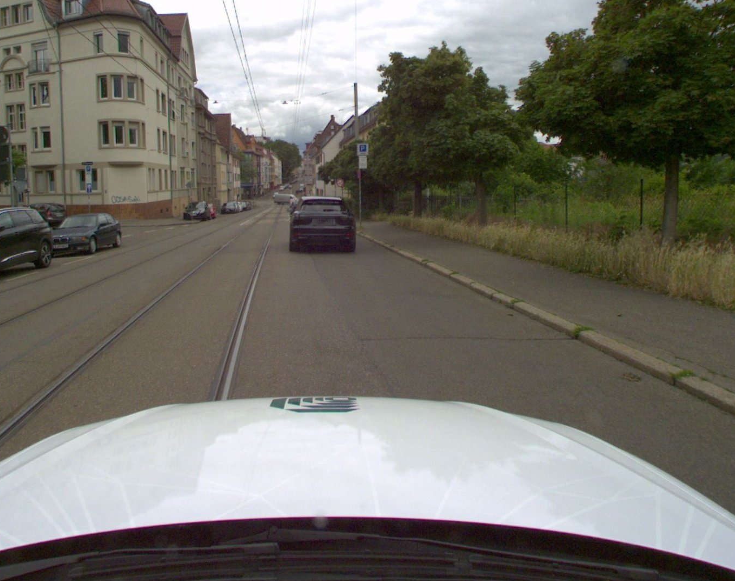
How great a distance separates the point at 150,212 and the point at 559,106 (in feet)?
118

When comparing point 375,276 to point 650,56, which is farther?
point 375,276

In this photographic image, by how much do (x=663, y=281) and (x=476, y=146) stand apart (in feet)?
24.6

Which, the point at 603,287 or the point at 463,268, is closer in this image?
the point at 603,287

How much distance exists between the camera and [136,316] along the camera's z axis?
22.7ft

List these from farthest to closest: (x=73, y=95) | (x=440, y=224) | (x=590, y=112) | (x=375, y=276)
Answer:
(x=73, y=95) > (x=440, y=224) > (x=375, y=276) > (x=590, y=112)

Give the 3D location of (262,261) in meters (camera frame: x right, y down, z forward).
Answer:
(-2.71, -0.73, 13.18)

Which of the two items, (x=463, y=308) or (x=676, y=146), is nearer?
(x=463, y=308)

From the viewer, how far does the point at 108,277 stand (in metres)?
10.2

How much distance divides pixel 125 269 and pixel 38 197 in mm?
32665

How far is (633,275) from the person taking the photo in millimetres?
9159

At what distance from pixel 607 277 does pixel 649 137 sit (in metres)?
2.50

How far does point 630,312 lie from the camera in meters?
7.12

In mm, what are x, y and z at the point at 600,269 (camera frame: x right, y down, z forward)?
(4055, -440, 9956)

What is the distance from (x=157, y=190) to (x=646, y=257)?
38820mm

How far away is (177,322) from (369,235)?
15569 mm

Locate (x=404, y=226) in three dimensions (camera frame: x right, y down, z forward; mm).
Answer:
(1644, -3009, 25123)

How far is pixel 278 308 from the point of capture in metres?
7.33

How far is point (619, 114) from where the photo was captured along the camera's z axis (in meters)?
8.18

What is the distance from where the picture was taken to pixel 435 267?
39.2ft

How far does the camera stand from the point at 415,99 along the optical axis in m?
15.8

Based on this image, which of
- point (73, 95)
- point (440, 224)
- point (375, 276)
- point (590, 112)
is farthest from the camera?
point (73, 95)

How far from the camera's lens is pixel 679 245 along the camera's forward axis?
30.4ft
